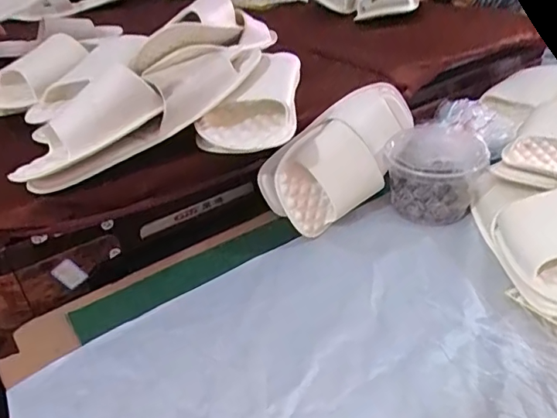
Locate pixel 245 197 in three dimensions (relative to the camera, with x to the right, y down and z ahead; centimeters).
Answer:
(-3.9, -1.4, 59.5)

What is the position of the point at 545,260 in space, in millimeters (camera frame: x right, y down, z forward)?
(237, 46, 447)

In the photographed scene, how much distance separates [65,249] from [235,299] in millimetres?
174

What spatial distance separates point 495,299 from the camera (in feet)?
1.54

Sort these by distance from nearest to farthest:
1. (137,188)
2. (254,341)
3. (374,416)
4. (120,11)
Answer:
(374,416) → (254,341) → (137,188) → (120,11)

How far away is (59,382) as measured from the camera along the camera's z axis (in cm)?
42.5

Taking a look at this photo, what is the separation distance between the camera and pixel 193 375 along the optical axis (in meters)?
0.42

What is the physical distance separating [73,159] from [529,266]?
16.56 inches

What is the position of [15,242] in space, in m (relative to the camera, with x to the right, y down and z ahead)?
(-0.242, 0.031, 0.462)

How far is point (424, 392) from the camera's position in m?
0.40

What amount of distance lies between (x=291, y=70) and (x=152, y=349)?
317 mm

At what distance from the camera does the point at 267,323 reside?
1.519 feet

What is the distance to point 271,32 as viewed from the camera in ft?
2.28

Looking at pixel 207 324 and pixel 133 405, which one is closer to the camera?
pixel 133 405

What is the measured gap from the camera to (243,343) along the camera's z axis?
0.44 metres

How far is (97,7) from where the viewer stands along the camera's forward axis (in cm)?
109.1

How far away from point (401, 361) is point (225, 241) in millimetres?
242

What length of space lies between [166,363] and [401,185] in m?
0.33

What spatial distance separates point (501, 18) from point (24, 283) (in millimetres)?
975

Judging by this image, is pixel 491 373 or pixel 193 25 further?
pixel 193 25

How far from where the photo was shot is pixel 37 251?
1.566ft

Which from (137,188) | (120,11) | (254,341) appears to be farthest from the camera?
(120,11)

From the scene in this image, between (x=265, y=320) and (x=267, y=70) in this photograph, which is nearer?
(x=265, y=320)
